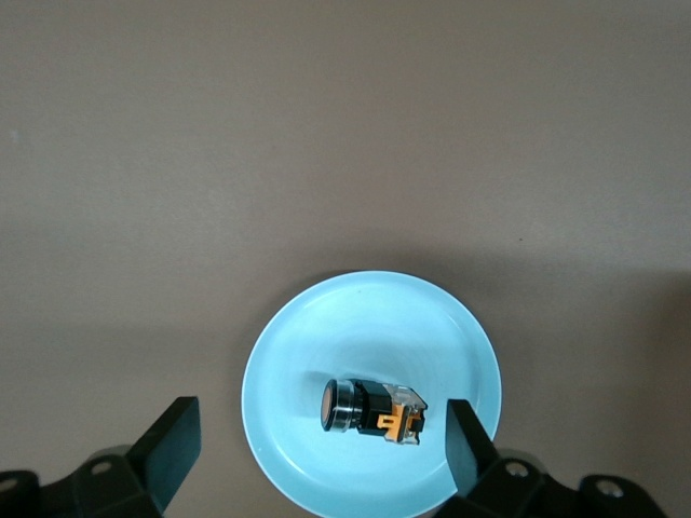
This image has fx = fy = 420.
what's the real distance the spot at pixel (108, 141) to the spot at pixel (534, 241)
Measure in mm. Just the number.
318
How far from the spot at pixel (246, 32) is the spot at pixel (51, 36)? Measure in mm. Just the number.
131
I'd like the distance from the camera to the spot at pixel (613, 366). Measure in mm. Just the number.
327
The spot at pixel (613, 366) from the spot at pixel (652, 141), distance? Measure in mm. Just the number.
176
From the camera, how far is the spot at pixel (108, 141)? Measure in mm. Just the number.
290
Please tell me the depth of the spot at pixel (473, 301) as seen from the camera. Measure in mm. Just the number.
317
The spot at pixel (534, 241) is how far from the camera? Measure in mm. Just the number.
316
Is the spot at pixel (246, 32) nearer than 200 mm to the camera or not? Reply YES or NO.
NO.
